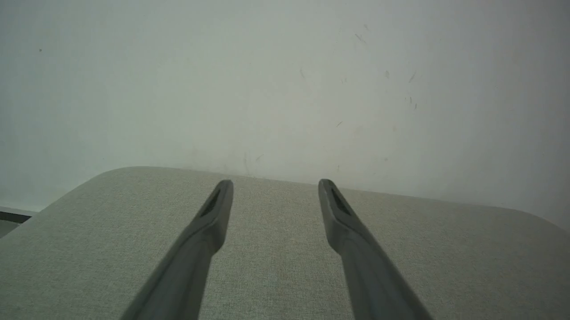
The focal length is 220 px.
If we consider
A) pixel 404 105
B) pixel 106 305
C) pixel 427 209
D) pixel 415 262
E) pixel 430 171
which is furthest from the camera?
pixel 430 171

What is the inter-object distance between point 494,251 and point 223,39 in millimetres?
649

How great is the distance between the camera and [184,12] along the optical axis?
1.548ft

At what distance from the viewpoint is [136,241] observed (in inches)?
10.89

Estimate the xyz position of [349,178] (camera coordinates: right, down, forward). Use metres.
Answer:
(0.193, 0.065, 0.634)

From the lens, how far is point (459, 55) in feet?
1.608

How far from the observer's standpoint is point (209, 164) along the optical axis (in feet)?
2.060

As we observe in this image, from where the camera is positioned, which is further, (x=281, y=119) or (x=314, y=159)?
(x=314, y=159)

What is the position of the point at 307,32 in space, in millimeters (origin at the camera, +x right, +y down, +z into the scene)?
(57, -274, 482)

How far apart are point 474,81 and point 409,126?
0.181 m

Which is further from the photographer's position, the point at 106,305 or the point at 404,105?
the point at 404,105

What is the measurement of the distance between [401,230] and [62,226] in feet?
1.661

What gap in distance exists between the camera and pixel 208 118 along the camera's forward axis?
1.876 ft

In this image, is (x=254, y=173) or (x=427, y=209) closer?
(x=427, y=209)

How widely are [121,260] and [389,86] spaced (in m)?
0.600

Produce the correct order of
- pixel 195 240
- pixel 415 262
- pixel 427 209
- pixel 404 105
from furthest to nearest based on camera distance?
pixel 404 105, pixel 427 209, pixel 415 262, pixel 195 240

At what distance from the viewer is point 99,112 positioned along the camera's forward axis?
572 millimetres

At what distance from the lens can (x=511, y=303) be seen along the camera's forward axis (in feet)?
0.801

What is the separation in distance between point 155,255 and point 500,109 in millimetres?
805

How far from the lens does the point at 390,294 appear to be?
5.4 centimetres

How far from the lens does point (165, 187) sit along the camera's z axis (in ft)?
1.329

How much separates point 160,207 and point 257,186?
17.2 centimetres

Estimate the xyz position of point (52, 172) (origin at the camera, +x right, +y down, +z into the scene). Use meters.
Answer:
(-0.719, 0.051, 0.658)
